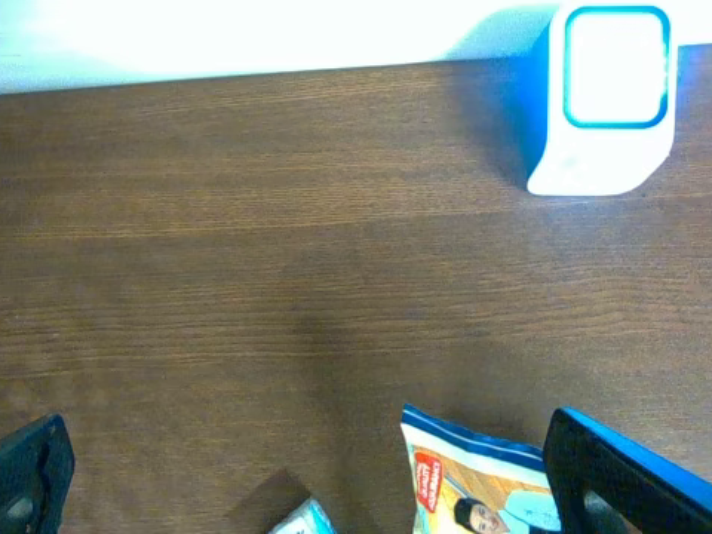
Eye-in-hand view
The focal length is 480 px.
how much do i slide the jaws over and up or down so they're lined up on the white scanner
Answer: 8.3 in to the right, 1.3 in up
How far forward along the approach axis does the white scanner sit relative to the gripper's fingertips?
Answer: 11.3 in
